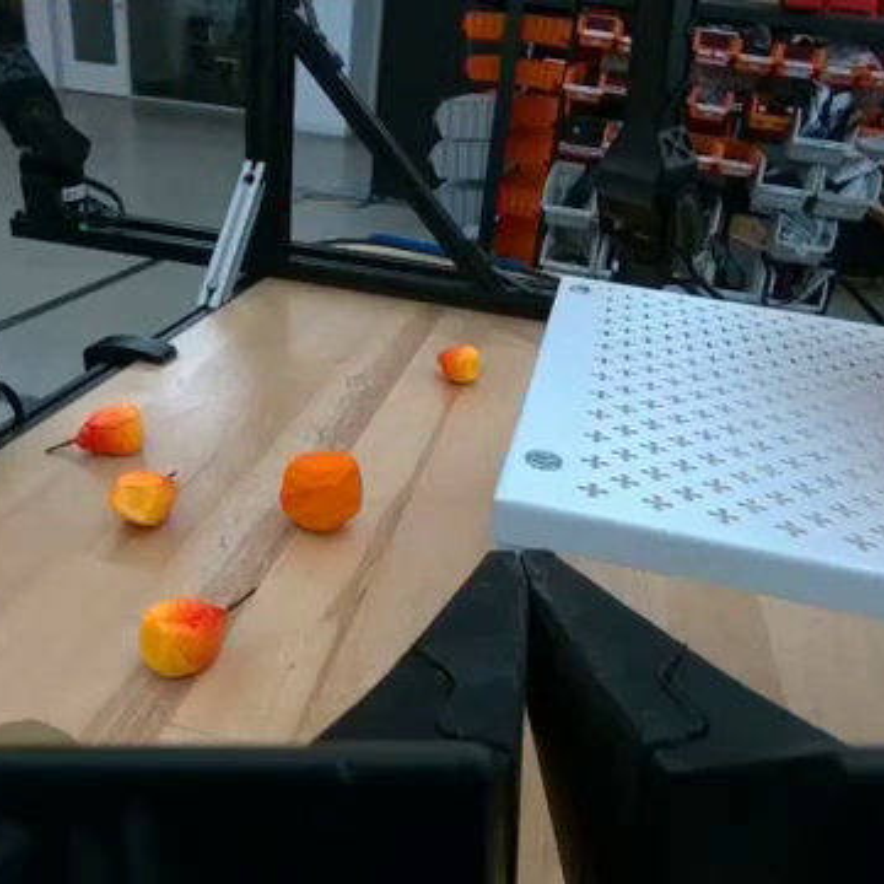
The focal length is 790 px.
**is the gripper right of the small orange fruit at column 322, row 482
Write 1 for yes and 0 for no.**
1

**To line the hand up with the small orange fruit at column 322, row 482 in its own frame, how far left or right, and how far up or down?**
left by 6.9 cm, down by 10.0 cm

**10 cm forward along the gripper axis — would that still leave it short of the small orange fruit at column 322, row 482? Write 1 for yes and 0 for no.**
1

